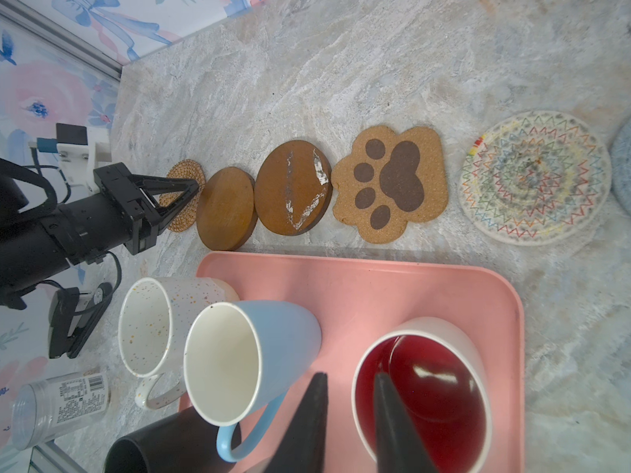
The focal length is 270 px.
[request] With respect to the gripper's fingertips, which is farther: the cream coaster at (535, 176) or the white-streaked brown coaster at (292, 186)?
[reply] white-streaked brown coaster
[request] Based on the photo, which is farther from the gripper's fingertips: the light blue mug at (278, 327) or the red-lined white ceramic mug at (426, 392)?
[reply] red-lined white ceramic mug
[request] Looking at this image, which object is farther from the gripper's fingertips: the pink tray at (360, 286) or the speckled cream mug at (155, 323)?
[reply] speckled cream mug
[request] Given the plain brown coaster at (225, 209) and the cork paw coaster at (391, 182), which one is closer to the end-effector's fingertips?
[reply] cork paw coaster
